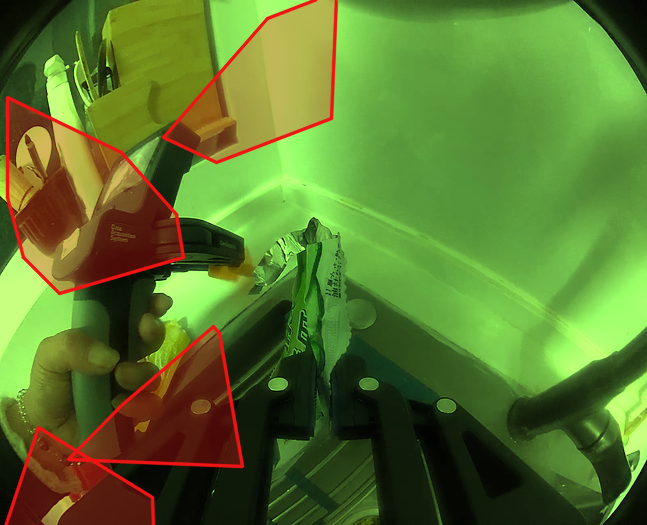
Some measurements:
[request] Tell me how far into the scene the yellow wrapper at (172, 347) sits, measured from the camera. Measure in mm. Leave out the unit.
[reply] 227
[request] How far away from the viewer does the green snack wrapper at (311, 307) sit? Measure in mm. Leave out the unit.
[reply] 109
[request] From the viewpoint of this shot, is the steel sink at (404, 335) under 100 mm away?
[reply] No.
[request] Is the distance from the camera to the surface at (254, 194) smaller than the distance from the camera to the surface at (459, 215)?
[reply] No.
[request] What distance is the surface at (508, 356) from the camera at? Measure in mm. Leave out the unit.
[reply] 203
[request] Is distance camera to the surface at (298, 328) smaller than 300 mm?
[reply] Yes.
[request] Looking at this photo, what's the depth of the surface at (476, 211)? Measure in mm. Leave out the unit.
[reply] 206
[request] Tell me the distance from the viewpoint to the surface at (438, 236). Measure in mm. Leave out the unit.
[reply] 257
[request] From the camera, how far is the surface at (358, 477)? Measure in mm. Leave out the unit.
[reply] 199
